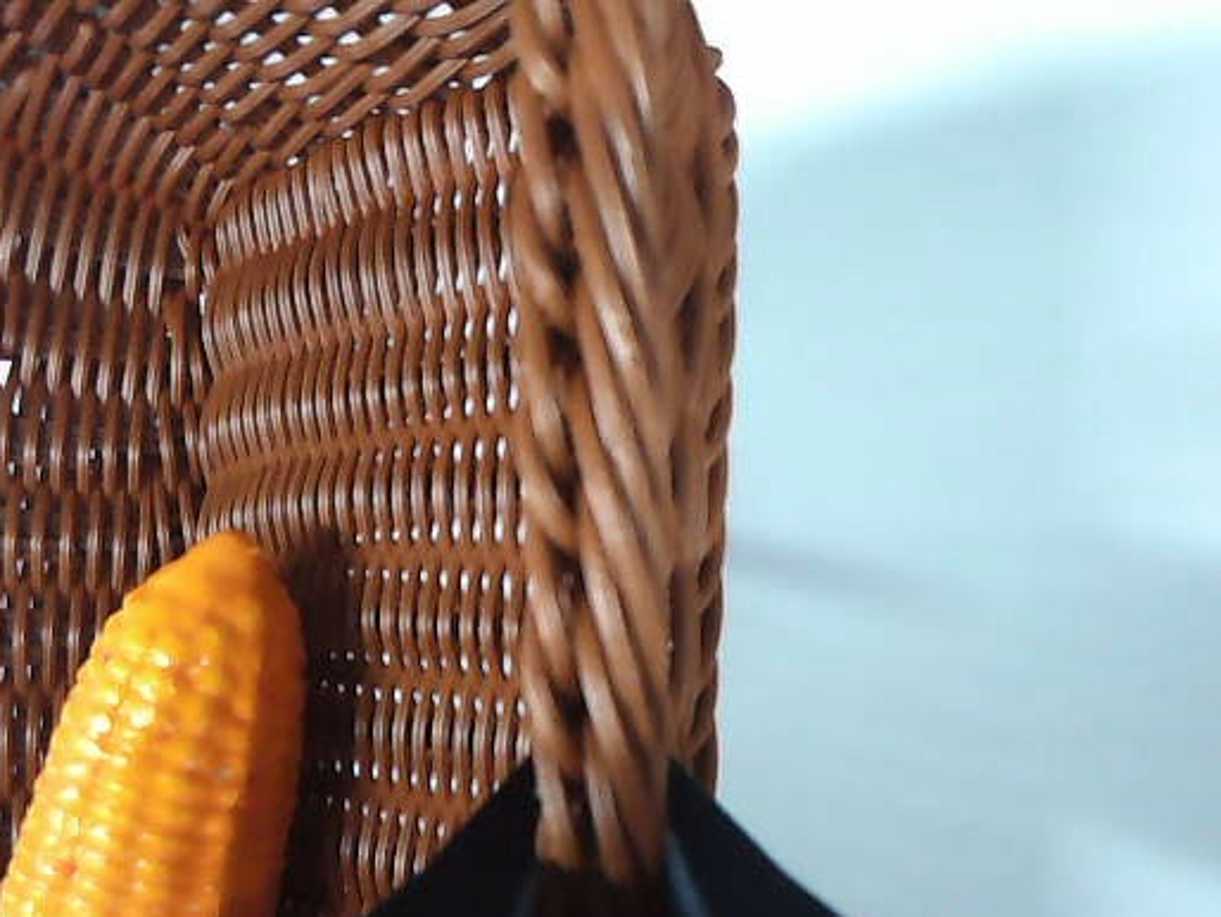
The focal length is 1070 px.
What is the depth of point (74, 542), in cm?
22.9
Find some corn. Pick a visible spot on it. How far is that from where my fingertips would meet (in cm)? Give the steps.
Where the fingertips would meet: at (597, 773), depth ≈ 13.4 cm
Corn: at (155, 773), depth ≈ 18.0 cm
Ahead = object depth - fingertip depth = 18.0 - 13.4 = 4.6 cm
Right of the fingertips ≈ -7.4 cm
Down from the fingertips ≈ 0.9 cm
Total distance = √(ahead² + right² + down²) = √(4.6² + (-7.4)² + 0.9²) = 8.8 cm
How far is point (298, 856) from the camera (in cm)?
21.1
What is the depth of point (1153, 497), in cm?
26.8
